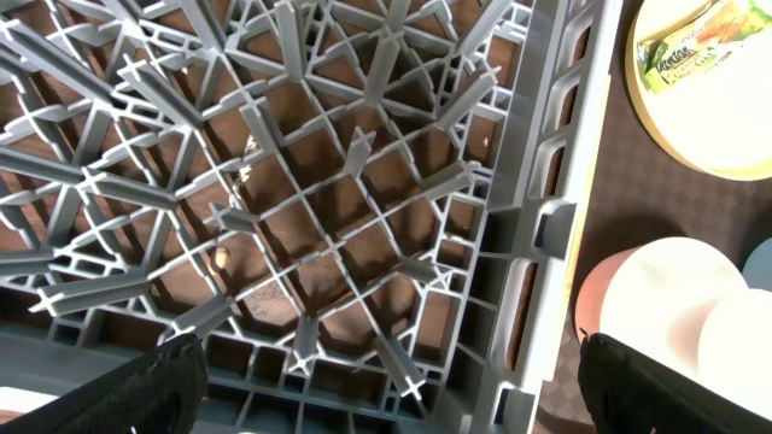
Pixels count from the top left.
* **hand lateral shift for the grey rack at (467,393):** Right by 2 in.
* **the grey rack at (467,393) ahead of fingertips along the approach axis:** 4 in.
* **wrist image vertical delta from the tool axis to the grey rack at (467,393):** Down by 5 in.
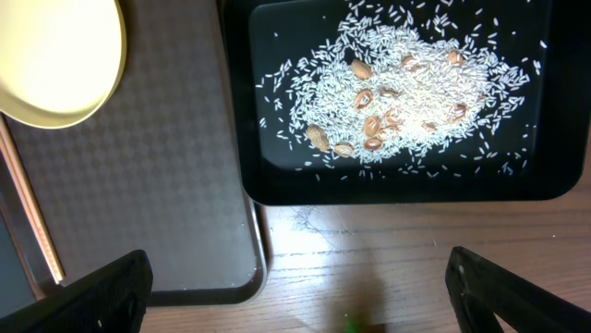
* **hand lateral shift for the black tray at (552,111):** Right by 9 in.
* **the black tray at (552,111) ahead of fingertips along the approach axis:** 7 in.
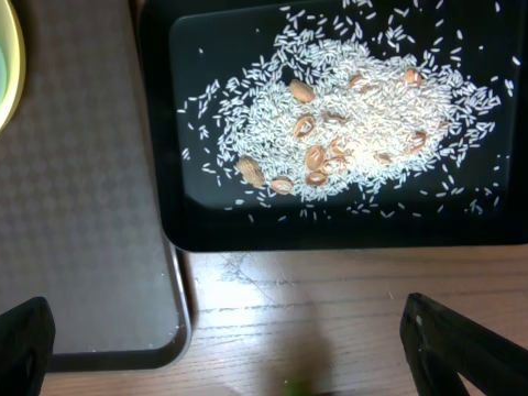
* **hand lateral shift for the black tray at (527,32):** Right by 8 in.
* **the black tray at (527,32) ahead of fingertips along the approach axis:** 8 in.
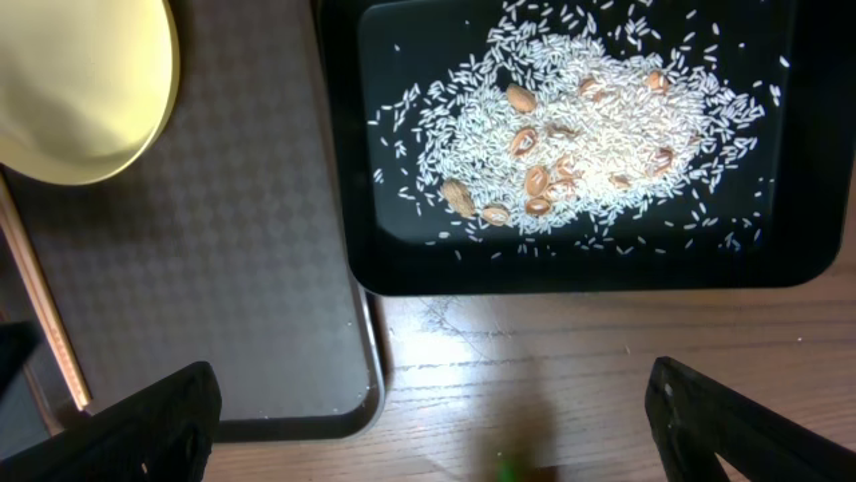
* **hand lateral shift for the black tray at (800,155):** Right by 8 in.
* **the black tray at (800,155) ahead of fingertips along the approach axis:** 7 in.
